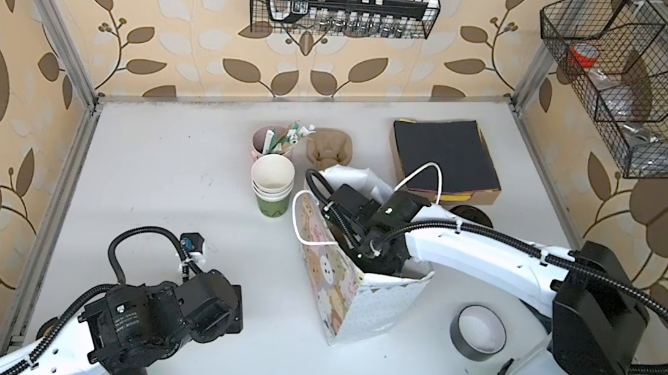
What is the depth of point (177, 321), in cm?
52.9
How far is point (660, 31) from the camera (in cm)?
76.3
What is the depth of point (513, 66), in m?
1.172
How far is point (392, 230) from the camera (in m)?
0.578
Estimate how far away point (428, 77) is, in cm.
120.8
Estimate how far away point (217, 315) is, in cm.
55.0
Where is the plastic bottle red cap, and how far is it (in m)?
(611, 85), 0.703 m
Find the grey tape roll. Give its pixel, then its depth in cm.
(458, 342), 80.8 cm
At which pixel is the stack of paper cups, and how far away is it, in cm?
(272, 178), 96.7 cm
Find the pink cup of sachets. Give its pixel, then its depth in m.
(266, 139), 0.900 m
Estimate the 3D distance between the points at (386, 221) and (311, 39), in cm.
64.0
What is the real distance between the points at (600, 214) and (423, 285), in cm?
56.4
